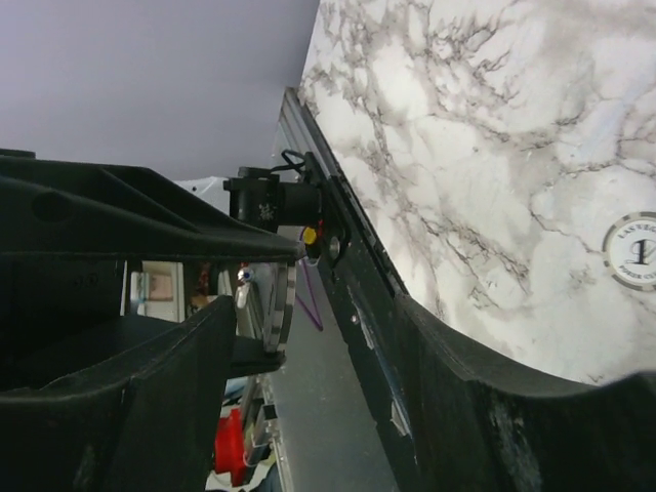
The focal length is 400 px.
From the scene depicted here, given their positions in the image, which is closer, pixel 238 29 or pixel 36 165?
pixel 36 165

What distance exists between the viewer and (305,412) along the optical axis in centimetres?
65.7

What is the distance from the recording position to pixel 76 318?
15.3 centimetres

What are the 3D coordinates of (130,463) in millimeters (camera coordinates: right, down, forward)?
(-34, 37, 68)

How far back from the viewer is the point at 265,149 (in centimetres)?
83.6

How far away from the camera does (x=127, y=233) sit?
117 millimetres

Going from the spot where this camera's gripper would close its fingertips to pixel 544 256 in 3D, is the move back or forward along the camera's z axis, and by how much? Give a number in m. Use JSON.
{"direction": "forward", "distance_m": 0.105}

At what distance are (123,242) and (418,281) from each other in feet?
0.983

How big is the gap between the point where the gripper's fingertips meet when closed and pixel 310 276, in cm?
49.1

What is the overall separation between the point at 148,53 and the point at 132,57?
0.026m

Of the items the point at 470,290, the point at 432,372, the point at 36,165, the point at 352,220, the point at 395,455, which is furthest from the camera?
the point at 352,220

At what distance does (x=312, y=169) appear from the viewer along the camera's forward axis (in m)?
0.607

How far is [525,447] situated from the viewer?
2.10 inches

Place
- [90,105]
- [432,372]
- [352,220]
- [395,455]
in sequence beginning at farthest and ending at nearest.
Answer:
[90,105]
[352,220]
[395,455]
[432,372]

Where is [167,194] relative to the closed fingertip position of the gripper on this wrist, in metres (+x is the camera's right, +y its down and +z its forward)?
(-0.060, -0.041, 0.012)

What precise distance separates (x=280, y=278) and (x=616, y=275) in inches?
7.29

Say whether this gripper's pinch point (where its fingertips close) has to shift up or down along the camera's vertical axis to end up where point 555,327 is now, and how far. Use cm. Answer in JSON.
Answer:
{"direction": "down", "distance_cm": 3.0}

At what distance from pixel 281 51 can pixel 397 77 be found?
37.2cm

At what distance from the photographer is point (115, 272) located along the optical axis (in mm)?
168

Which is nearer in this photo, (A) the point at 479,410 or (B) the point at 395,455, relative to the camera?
(A) the point at 479,410

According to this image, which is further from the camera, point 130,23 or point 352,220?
point 130,23

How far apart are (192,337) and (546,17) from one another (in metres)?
0.283

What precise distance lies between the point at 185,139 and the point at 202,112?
0.224 ft

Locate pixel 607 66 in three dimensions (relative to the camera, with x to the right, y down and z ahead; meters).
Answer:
(0.151, -0.100, 0.218)

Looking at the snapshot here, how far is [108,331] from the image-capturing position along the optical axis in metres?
0.152

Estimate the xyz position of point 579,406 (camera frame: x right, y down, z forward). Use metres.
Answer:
(0.026, 0.016, 0.041)

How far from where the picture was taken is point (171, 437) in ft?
0.278
